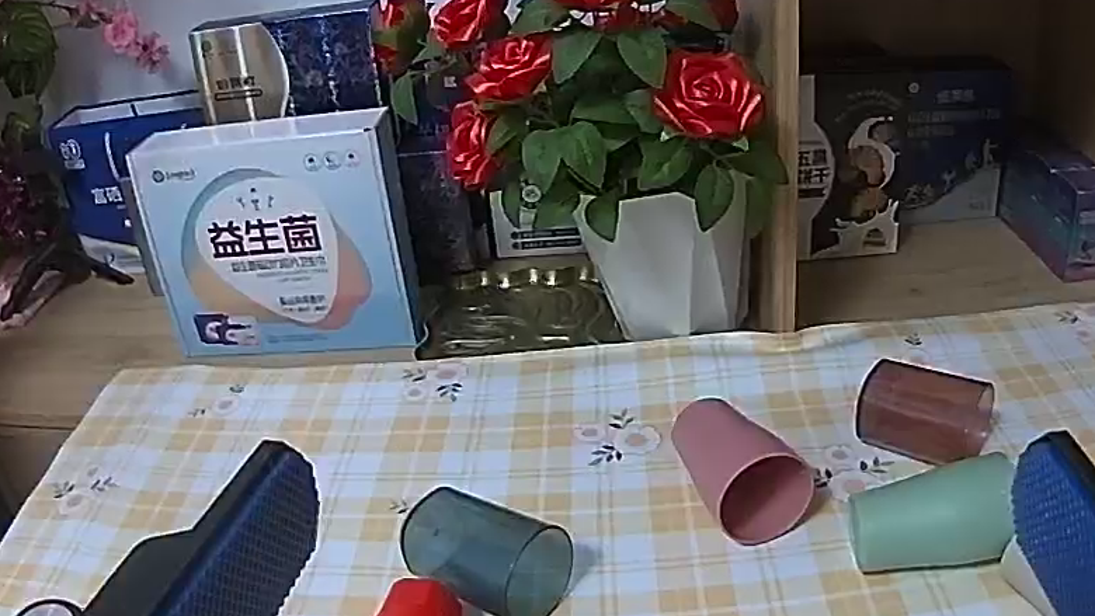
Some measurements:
Q: If the frame were rotated by one half-turn, where would the brown cup @ (934, 417) sit relative to the pink cup @ (762, 505), left or right?
A: Left.
Q: If you extend the line from the pink cup @ (762, 505) through the brown cup @ (934, 417) beyond the brown cup @ (934, 417), does it keep heading left or right horizontally?
A: Right.
